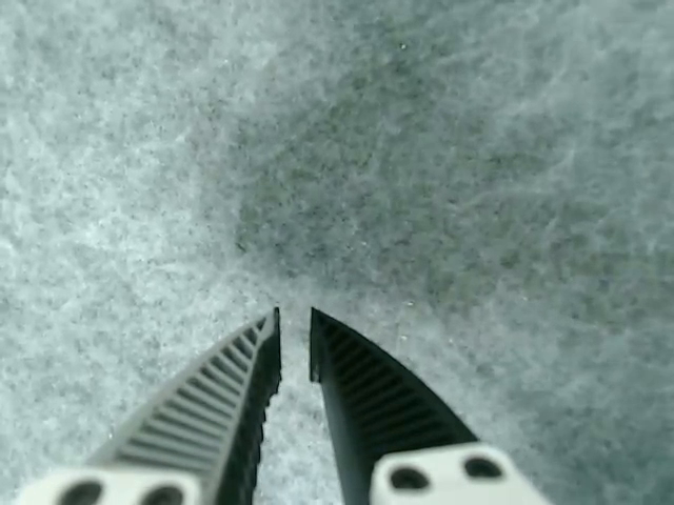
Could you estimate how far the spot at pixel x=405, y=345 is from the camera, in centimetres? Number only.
12.1
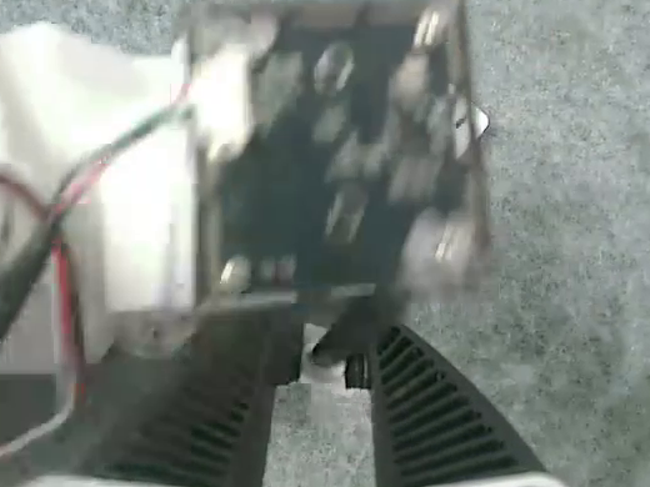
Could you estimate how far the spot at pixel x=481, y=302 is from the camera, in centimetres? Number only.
23.9
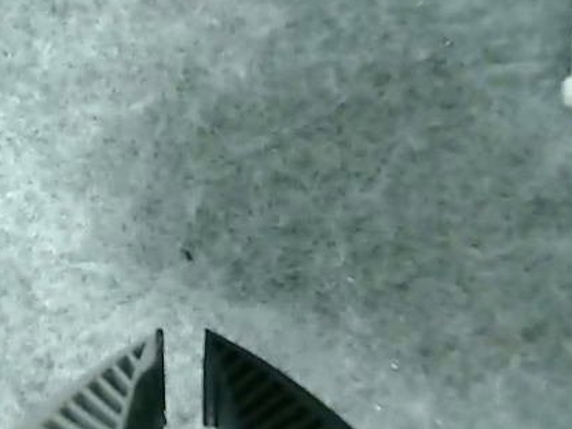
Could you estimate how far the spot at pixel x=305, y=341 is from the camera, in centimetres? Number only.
12.2
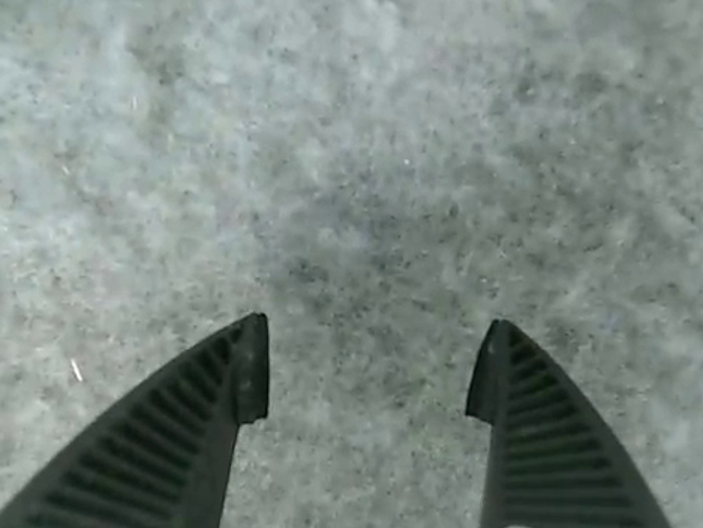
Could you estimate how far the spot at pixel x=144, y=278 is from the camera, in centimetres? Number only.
13.7
